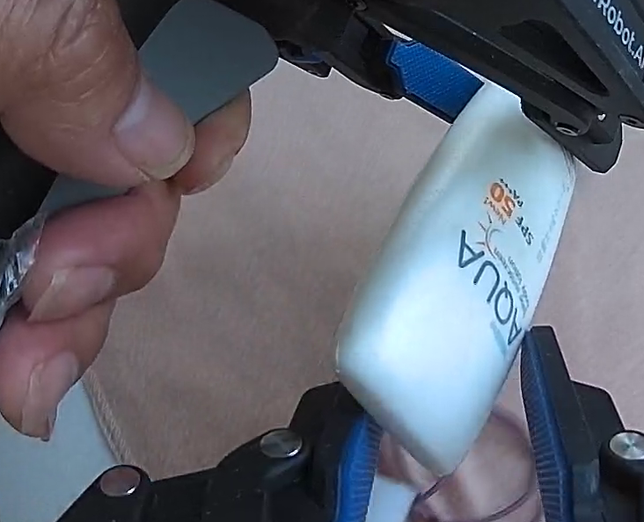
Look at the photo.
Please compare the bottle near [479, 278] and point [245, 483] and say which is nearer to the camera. Point [245, 483].
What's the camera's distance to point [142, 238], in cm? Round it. Approximately 9 centimeters.
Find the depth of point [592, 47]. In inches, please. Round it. Approximately 3 inches.
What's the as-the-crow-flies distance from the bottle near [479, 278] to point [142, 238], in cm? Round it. Approximately 6 centimeters.
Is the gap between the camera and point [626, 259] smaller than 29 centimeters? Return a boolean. True
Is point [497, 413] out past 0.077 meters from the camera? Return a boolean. True
